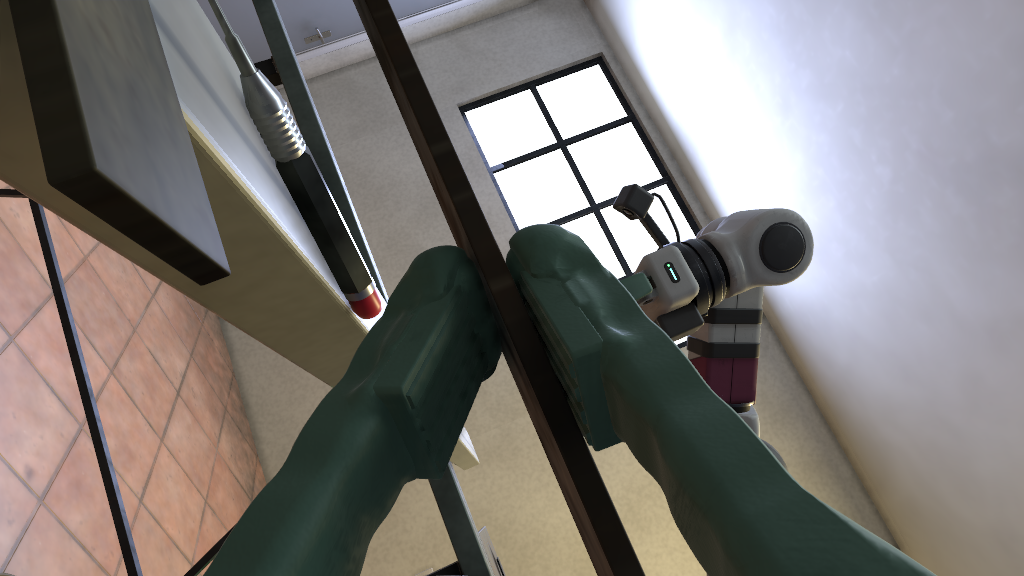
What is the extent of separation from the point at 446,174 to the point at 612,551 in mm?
75

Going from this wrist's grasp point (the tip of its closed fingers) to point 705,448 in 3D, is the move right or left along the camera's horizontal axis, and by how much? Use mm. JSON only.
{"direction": "right", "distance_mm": 25}

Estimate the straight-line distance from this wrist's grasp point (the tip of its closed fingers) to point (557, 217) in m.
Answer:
3.399

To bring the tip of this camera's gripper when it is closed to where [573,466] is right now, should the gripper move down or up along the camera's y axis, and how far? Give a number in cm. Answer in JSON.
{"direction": "down", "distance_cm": 3.0}

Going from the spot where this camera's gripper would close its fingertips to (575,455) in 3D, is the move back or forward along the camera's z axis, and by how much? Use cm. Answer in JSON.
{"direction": "back", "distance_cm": 2.8}

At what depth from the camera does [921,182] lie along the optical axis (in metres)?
1.987

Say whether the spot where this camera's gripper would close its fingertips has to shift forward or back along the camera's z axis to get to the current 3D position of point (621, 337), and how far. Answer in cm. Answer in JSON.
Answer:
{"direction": "back", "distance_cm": 4.0}

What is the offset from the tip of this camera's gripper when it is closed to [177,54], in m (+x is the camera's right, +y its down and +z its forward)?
(-0.071, -0.051, 0.000)

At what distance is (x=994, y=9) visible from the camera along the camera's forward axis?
5.157ft

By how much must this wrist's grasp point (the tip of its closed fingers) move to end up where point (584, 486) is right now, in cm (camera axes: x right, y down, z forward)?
(1.4, 3.3, -2.9)

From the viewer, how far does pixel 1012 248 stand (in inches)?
69.91

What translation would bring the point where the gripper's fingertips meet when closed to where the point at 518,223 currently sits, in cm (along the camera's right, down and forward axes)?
(3.8, -35.9, 335.4)

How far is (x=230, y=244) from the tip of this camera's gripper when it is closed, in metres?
0.086

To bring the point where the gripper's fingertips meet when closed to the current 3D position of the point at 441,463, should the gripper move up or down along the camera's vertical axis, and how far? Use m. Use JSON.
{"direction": "down", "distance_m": 0.029}

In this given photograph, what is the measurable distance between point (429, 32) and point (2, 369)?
9.558 ft

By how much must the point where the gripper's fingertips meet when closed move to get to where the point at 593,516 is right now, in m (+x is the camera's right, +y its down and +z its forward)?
(0.015, 0.037, -0.031)

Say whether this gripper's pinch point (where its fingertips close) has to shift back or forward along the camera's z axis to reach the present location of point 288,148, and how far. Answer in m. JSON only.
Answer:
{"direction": "forward", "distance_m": 0.068}

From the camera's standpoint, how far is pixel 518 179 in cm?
357.7

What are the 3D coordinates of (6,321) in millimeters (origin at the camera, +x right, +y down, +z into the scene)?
(-1314, 87, 1634)

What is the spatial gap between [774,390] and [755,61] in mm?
1574
